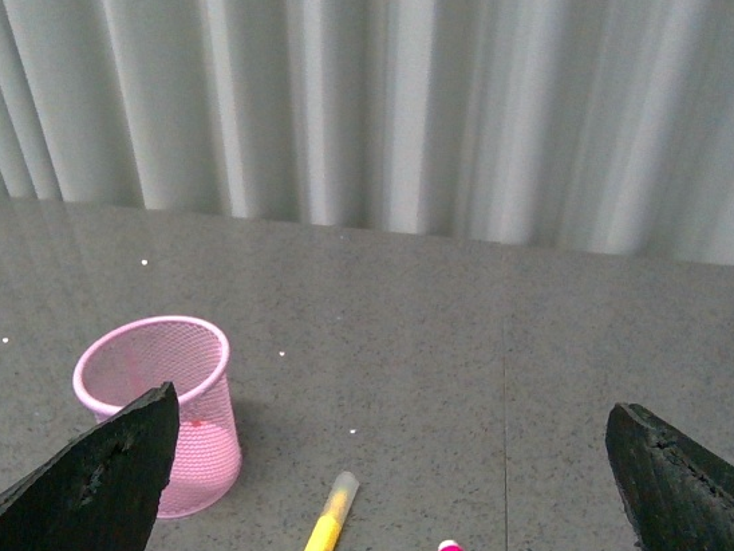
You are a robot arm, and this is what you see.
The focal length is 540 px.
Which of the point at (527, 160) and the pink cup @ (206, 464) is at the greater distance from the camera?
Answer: the point at (527, 160)
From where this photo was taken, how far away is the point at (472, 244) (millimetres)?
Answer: about 668 millimetres
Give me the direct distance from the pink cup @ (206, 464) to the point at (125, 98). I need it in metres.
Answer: about 0.527 metres
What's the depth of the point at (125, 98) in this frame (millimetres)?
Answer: about 667 millimetres
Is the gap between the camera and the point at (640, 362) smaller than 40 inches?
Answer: yes
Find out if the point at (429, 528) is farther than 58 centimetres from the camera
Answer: no
